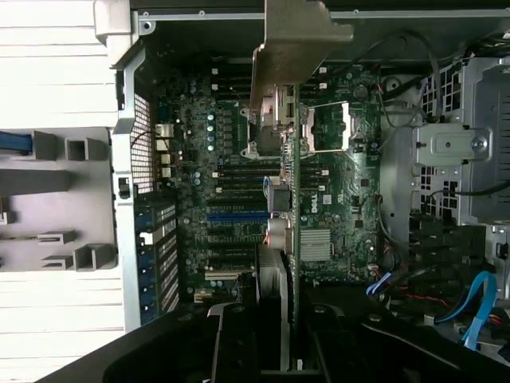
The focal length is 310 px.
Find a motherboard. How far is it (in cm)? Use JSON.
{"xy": [217, 181], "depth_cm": 42.7}
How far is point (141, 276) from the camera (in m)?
0.31
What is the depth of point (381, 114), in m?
0.43
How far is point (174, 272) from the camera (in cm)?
42.5
